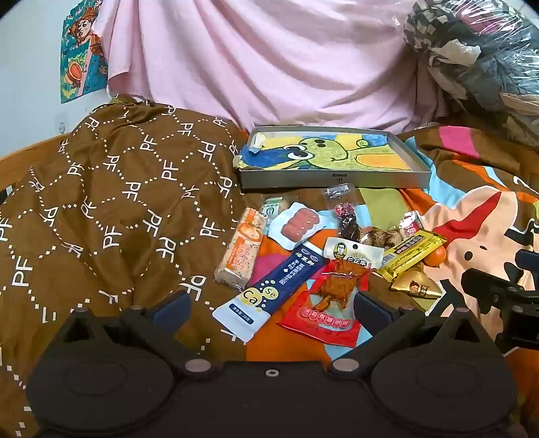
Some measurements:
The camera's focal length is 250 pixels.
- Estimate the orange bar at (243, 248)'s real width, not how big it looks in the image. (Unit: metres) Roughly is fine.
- Looks like 0.03 metres.
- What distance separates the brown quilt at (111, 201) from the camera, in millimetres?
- The camera is 303 millimetres from the brown quilt at (111, 201).
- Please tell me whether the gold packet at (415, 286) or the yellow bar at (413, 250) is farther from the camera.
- I'd go with the yellow bar.
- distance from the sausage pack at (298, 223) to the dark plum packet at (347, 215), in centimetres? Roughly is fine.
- Just about 7 centimetres.
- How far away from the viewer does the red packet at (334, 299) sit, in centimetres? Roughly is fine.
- It's about 27 centimetres away.
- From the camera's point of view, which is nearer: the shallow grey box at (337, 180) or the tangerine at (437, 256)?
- That would be the tangerine.
